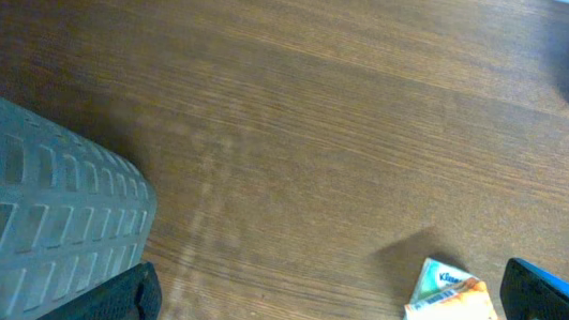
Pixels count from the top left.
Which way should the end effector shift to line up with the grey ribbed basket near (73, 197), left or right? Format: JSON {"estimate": "left"}
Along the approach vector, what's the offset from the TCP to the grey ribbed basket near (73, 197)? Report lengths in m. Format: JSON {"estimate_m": 0.118}
